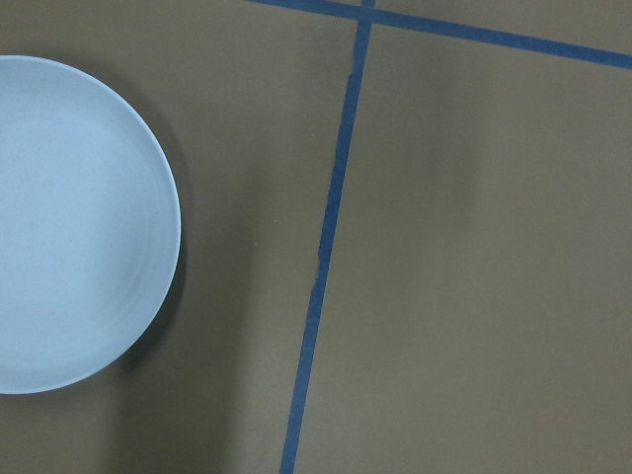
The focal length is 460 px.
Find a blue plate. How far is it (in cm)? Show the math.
Pixel: (70, 221)
Edges: (90, 76), (90, 375)
Size in pixels = 375 - 76 = 299 px
True size ~ 20.5 cm
Distance from the camera = focal length * true size / size in pixels = 460 * 20.5 / 299 = 31.5 cm
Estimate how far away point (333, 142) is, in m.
0.336
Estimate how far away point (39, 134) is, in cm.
32.8
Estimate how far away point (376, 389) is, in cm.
34.0
